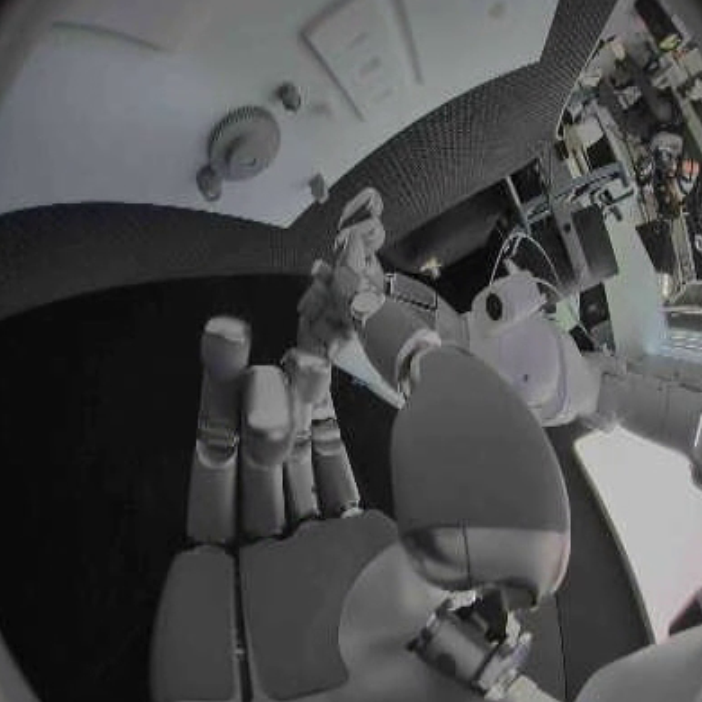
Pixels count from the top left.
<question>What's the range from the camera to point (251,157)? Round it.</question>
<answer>~0.16 m</answer>
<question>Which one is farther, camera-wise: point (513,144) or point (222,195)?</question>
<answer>Point (513,144)</answer>
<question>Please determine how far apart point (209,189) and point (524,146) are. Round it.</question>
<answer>~0.56 m</answer>
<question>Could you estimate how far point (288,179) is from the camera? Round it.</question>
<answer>~0.24 m</answer>
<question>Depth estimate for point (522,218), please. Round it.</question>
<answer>~0.87 m</answer>
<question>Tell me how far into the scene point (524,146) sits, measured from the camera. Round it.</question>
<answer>~0.36 m</answer>
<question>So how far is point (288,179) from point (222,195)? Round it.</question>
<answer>~0.07 m</answer>
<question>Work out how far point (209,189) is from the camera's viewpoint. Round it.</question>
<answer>~0.17 m</answer>
